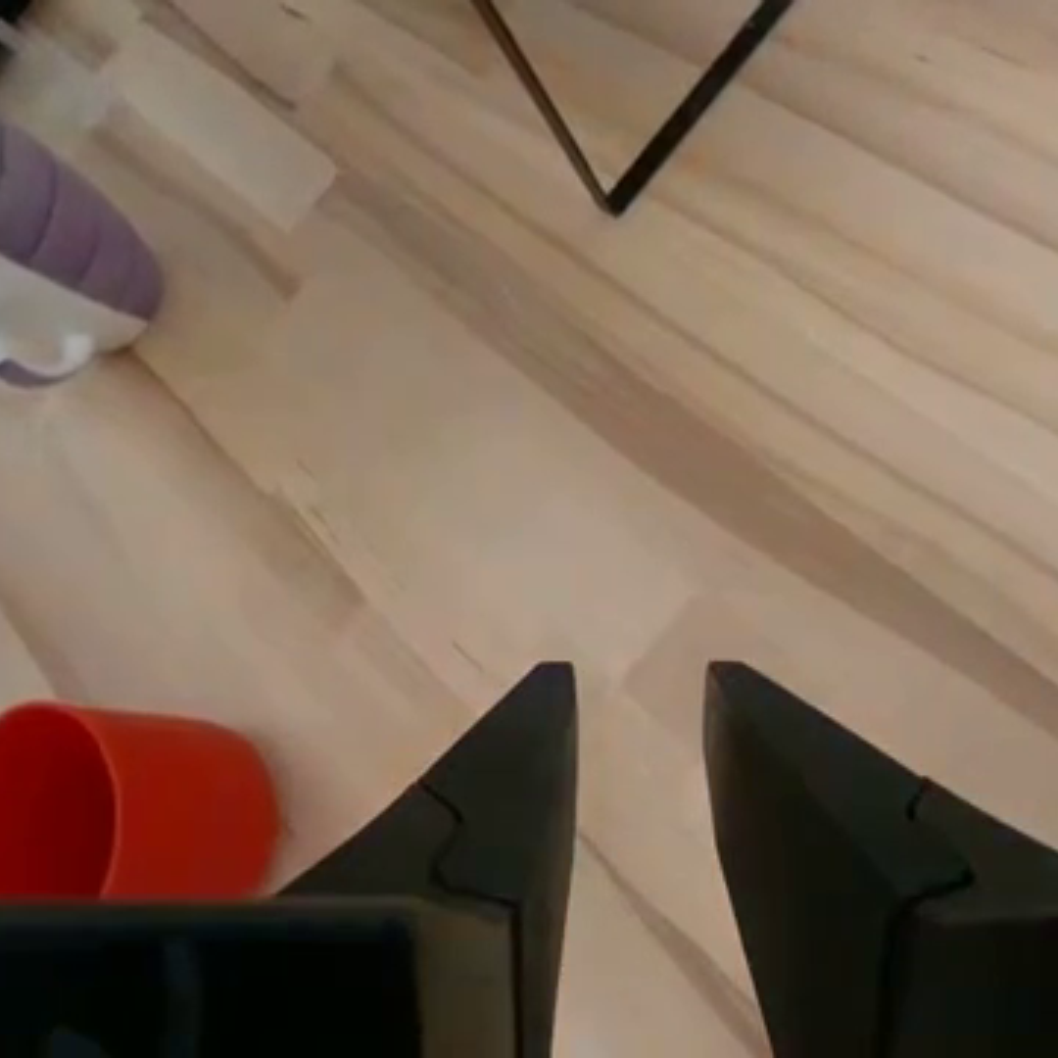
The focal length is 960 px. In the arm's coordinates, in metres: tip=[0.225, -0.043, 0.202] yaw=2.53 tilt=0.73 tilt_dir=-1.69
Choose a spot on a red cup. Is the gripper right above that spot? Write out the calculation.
Red cup: pixel (72, 774)
Spot straight below the gripper: (865, 766)
Gap right in the picture ≈ -0.284 m
Gap up in the picture ≈ -0.003 m
Picture right, in the arm's axes = (cos(yaw), sin(yaw)) = (cos(2.53), sin(2.53)) = (-0.819, 0.574)
Picture up, in the arm's axes = (-sin(yaw), cos(yaw)) = (-0.574, -0.819)
Move = gap right × picture right + gap up × picture up = -0.284 × (-0.819, 0.574) + (-0.003) × (-0.574, -0.819) = (0.234, -0.161) m
Goal = tip + move = (0.225, -0.043) + (0.234, -0.161) = (0.459, -0.204) m
Length of the move = √(0.234² + (-0.161)²) = 0.284 m
Lined up (within 0.02 m)? 0.284 ≥ 0.02, so no
